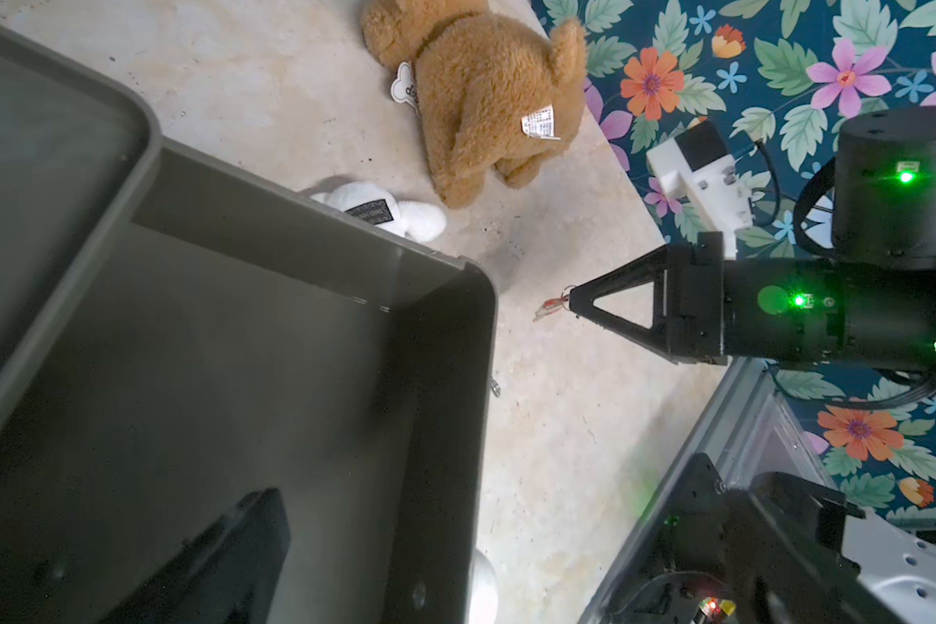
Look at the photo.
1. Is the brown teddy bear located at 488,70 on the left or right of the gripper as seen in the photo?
left
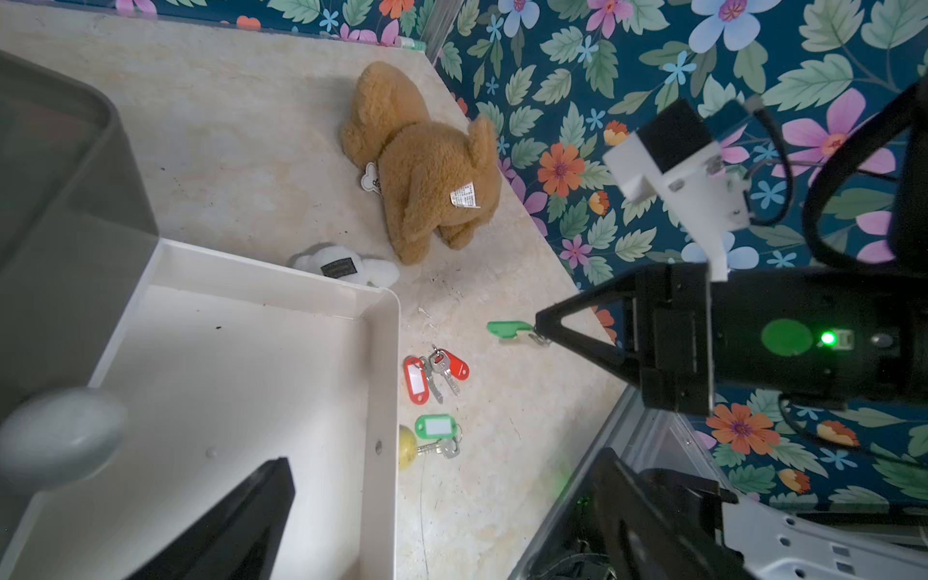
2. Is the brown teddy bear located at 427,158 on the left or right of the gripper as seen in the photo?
left
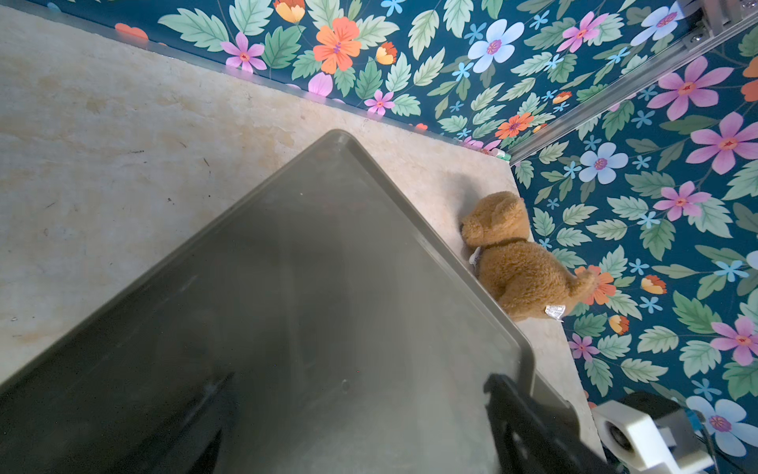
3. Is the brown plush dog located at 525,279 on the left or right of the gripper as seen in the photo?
right
